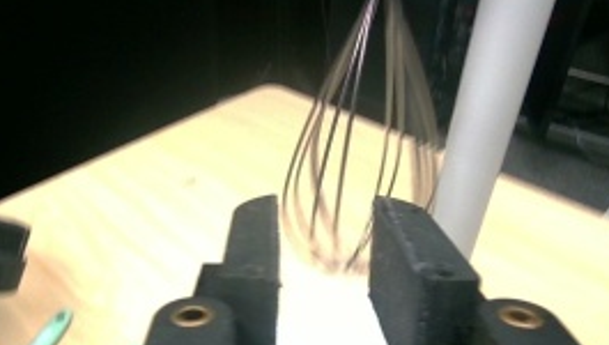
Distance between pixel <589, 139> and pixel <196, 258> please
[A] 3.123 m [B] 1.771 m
B
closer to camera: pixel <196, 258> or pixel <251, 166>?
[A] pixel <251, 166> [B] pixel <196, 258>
B
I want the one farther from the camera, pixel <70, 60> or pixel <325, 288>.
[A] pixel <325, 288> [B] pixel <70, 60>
B
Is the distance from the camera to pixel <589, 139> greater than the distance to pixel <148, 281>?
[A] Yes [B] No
A
